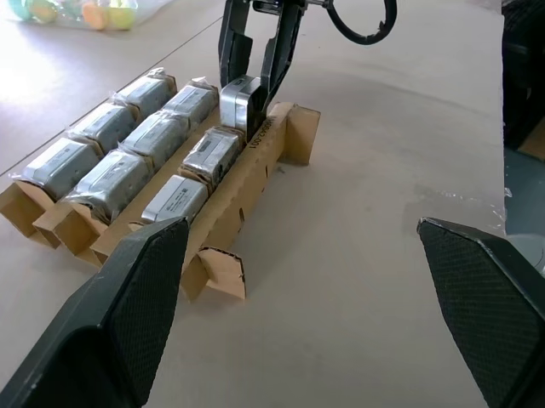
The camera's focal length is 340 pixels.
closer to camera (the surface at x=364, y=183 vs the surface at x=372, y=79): The surface at x=364, y=183
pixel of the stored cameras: x=114, y=174
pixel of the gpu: Not visible
